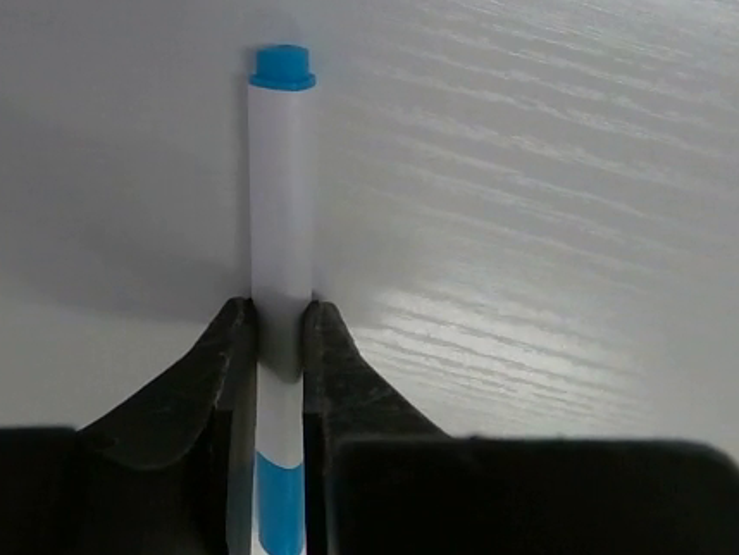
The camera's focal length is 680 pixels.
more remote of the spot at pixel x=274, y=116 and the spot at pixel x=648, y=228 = spot at pixel x=648, y=228
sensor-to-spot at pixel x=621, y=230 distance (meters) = 0.145
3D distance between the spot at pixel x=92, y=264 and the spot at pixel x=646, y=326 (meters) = 0.122
